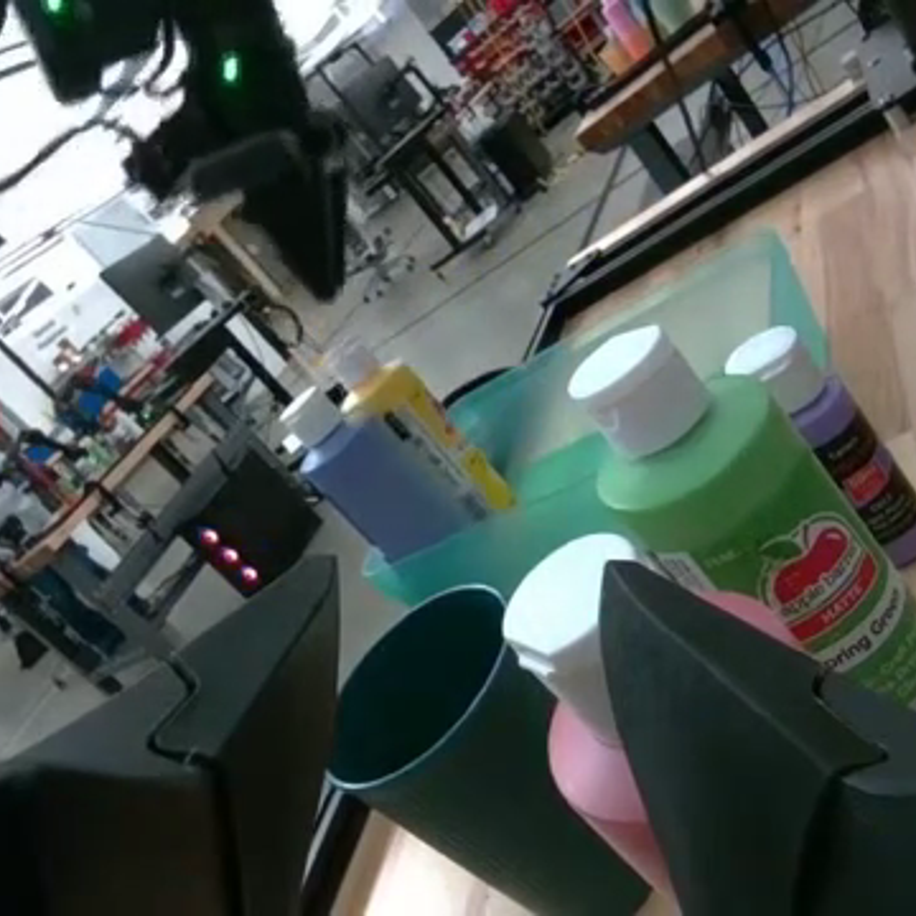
Does the dark cup at (441, 703) lie closer than 4 in to the tips of the claw?
No.
How far away along the pointing direction is the pink bottle at (548, 627) from the gripper fingertips?
~0.7 in.
Looking at the gripper, is the pink bottle at (548, 627) off to its left or its right?
Right.
How far left or right of the fingertips is the green bottle at (718, 487)?
Right 2.3 in.
